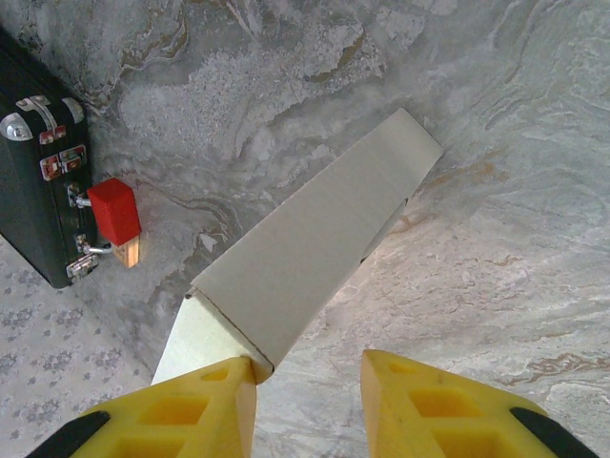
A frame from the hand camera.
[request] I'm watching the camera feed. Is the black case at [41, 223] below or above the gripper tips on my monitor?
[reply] above
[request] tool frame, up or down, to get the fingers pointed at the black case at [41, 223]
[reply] down
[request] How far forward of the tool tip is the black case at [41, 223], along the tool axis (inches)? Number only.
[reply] 11.0
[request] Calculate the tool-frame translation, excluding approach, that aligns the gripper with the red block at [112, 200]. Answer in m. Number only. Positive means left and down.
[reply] 0.183, 0.053
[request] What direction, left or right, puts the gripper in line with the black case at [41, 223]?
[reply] left
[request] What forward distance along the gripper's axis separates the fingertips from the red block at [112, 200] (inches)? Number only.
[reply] 10.2
